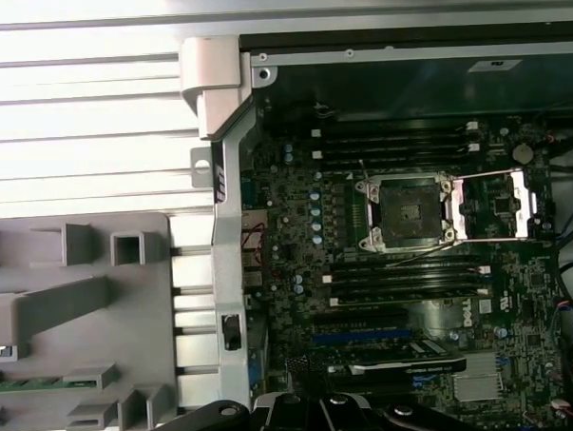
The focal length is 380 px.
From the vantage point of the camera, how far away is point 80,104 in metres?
0.39

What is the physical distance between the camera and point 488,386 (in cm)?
35.3

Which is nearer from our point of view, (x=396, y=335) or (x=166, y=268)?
(x=396, y=335)

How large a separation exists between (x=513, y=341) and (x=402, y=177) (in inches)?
7.56

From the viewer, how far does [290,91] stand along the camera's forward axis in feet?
0.89

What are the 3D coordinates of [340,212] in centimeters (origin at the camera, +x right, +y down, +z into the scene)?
(5.1, -0.3, 35.6)

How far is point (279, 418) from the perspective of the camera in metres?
0.10

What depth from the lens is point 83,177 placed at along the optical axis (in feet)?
1.25

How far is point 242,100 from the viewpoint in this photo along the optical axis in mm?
217

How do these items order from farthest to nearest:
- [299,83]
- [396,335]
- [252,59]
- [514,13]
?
[514,13] > [396,335] > [299,83] > [252,59]

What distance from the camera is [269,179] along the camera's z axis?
364mm

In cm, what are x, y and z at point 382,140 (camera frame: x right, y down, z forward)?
(9.3, -7.2, 36.6)

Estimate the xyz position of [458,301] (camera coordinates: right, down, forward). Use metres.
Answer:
(0.166, 0.082, 0.360)

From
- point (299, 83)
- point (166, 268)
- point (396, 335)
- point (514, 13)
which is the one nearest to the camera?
point (299, 83)

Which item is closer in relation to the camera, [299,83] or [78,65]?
[299,83]

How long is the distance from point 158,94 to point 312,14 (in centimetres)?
18.0

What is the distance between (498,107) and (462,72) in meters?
0.13

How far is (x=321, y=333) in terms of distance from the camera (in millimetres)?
356

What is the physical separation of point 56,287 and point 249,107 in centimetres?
20.6

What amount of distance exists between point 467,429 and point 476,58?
0.21 meters

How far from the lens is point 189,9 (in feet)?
1.28

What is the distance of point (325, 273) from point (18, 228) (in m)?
0.31
